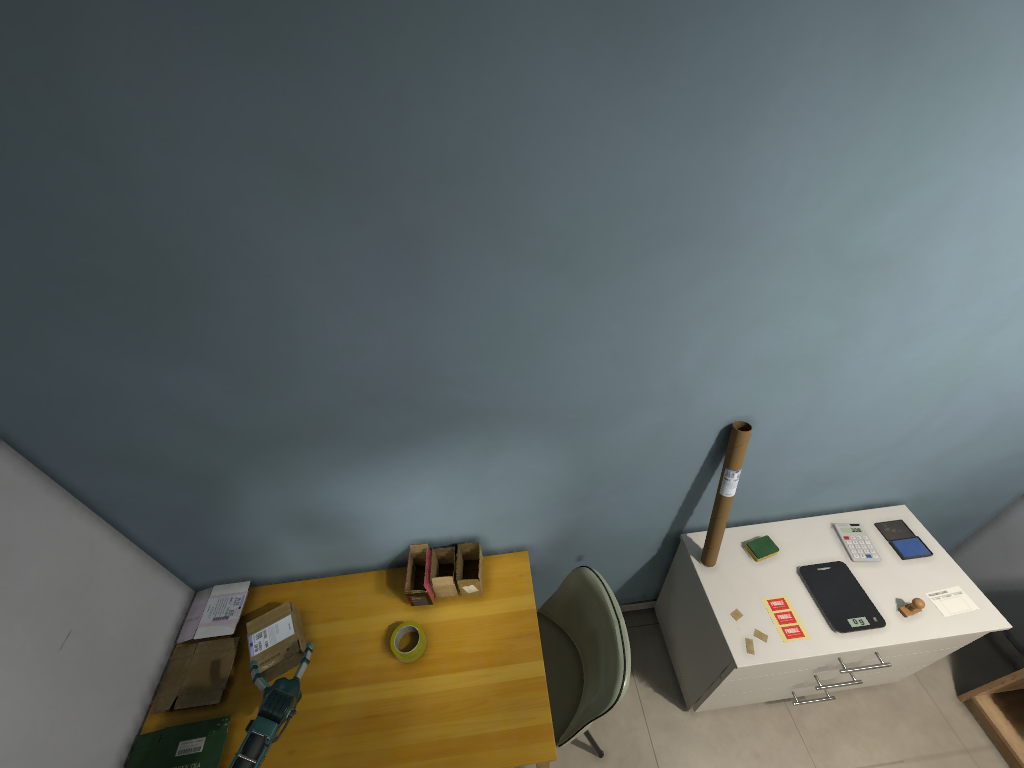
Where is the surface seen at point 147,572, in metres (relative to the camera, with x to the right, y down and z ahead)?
(-1.165, 0.602, 1.413)

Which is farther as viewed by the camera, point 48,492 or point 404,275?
point 48,492

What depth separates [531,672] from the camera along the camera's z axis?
53.36 inches

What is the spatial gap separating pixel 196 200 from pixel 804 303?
125.5 cm

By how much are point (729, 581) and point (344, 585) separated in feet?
4.486

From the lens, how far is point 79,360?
0.924 m

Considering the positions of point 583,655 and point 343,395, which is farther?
point 583,655

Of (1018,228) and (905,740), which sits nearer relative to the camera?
(1018,228)

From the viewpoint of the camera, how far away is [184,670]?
55.21 inches

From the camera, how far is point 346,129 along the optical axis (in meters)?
0.701

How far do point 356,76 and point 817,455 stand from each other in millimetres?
1634

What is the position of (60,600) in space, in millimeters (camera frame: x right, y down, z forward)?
(-1159, 556, 1134)

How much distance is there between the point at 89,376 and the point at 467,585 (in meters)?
1.157

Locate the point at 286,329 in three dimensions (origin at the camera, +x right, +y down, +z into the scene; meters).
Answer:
(-0.474, -0.115, 0.929)

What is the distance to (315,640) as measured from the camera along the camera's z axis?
4.785ft

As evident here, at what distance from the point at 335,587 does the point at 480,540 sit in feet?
1.791

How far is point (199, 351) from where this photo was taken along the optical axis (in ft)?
3.089

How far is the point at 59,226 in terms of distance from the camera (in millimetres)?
749

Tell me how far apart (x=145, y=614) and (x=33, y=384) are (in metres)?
0.852

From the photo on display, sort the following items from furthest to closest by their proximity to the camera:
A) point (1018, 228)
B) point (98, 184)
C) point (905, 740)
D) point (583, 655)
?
point (905, 740), point (583, 655), point (1018, 228), point (98, 184)

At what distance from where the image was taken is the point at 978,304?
109.4cm

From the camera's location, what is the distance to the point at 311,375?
1.016 metres

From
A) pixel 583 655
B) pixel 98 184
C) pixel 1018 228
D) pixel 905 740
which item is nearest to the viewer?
pixel 98 184
